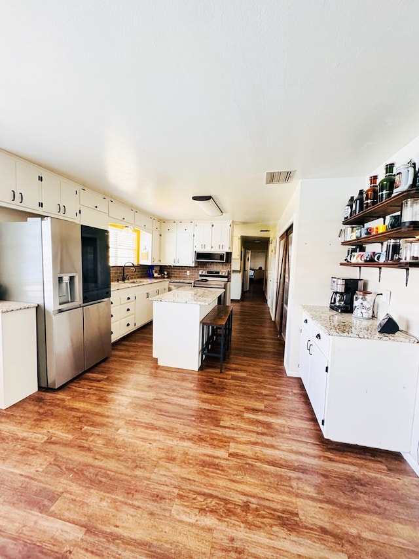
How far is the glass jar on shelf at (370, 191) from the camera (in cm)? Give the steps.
Endpoints: (371, 175), (371, 207)
Physical size: about 28.8 cm
Size in the image = 207 - 175 = 32 px
Focal length: about 230 px
Depth = focal length * physical size / size in the image = 230 * 28.8 / 32 = 207.0 cm
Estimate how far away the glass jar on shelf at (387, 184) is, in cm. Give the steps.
Endpoints: (387, 163), (385, 200)
Physical size: about 29.4 cm
Size in the image = sqrt((387 - 385)^2 + (200 - 163)^2) = 37 px
Depth = focal length * physical size / size in the image = 230 * 29.4 / 37 = 182.8 cm
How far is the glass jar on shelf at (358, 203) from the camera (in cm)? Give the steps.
Endpoints: (358, 190), (358, 213)
Physical size: about 23.0 cm
Size in the image = 213 - 190 = 23 px
Depth = focal length * physical size / size in the image = 230 * 23.0 / 23 = 230.0 cm
